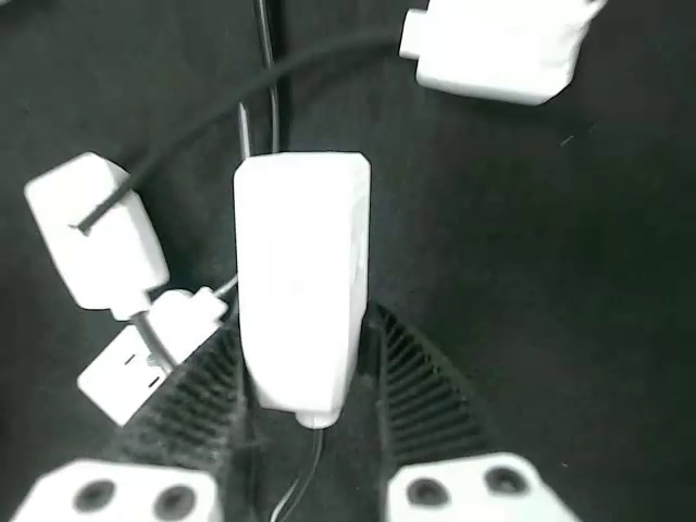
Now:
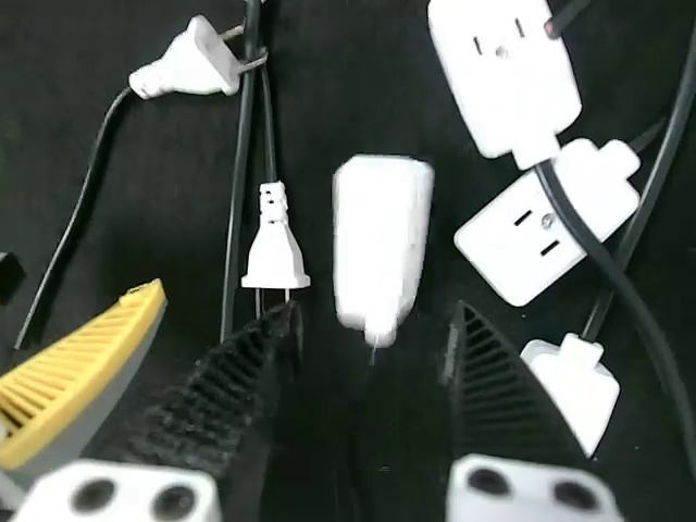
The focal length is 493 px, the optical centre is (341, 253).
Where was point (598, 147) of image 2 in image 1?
[210, 289]
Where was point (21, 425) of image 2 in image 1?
out of view
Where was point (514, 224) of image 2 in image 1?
[124, 364]
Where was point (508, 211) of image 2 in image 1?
[118, 354]
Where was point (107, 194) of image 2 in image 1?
out of view
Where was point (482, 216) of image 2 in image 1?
[98, 360]
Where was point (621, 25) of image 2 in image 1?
[212, 194]
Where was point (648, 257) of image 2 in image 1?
hidden
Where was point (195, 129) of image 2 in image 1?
out of view
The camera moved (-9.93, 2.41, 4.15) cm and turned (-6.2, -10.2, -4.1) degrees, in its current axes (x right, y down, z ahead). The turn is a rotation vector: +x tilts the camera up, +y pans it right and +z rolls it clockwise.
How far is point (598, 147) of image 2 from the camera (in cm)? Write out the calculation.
Same point in image 1: (210, 289)
Lens distortion: small
With the camera's turn undone = (210, 289) rotated by (6.2, 10.2, 4.1) degrees = (300, 229)
Disparity in x = 300 - 598 = -298 px
Pixels from centre = 300 - 341 = -41 px
Depth = (focal length * move right - pixels from centre * move ahead) / disparity = (493 * (-9.93) - (-41) * 4.15) / (-298) = (-4895.49 - (-170.15)) / (-298) = -4725.34 / (-298) = 15.9 cm
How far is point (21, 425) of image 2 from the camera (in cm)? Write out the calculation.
Same point in image 1: out of view, so can't triangulate
Depth by eye ~ 12.5 cm
